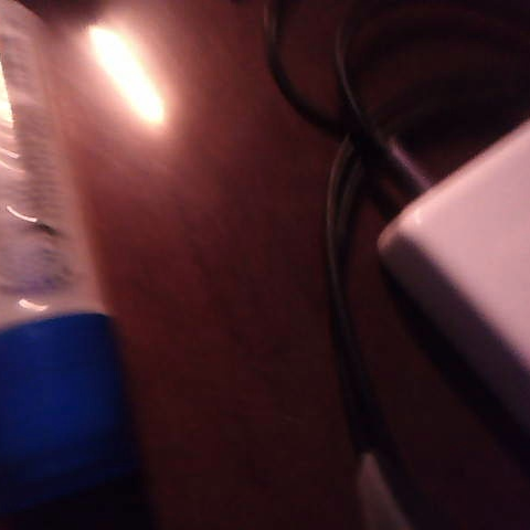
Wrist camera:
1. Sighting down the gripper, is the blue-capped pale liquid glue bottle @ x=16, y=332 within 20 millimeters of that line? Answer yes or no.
no
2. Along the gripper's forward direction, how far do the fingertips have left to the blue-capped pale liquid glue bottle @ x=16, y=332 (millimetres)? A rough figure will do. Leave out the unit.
33
